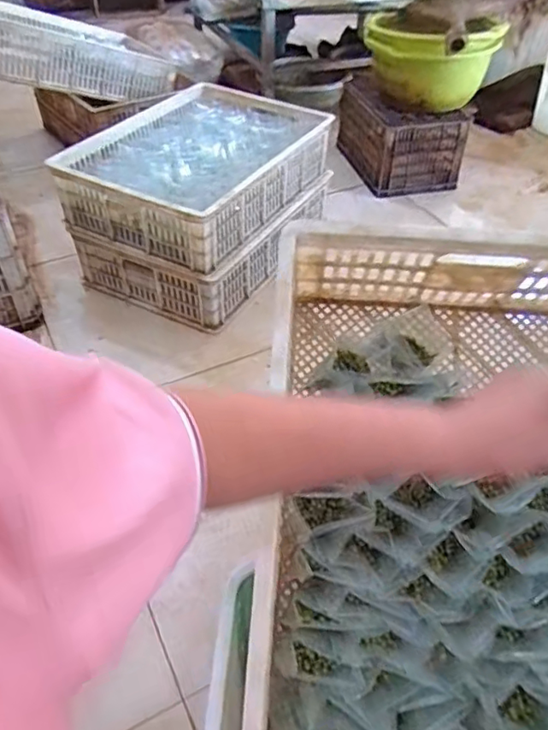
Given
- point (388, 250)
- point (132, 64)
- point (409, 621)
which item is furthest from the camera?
point (132, 64)

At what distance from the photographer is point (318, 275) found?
26.99 inches

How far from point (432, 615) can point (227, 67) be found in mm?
2635

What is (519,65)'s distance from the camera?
2303 millimetres

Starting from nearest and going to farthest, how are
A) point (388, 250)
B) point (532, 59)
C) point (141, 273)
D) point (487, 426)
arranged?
point (487, 426) → point (388, 250) → point (141, 273) → point (532, 59)

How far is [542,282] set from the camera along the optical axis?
661 mm

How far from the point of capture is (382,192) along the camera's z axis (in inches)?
73.77

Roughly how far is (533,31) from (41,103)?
184.2 centimetres

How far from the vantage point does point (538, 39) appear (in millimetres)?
2197

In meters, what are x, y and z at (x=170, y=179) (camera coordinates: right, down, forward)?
(-0.239, -0.429, 1.311)

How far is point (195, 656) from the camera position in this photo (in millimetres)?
846

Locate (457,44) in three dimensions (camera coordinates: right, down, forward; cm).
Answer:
(46.4, -80.9, 143.3)

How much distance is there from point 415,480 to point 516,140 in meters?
2.153

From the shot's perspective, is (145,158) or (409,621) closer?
(409,621)

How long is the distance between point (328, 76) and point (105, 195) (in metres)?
1.425

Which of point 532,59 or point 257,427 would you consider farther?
point 532,59

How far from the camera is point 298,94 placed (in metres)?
2.200

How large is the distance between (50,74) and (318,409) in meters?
1.827

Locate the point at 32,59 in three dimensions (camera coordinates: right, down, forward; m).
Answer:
(-0.766, -0.967, 1.798)

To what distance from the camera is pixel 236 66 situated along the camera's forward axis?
262.8cm

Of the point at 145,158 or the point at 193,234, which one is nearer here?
the point at 193,234

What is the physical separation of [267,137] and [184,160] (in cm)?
27.6

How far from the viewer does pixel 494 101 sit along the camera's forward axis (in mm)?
2364
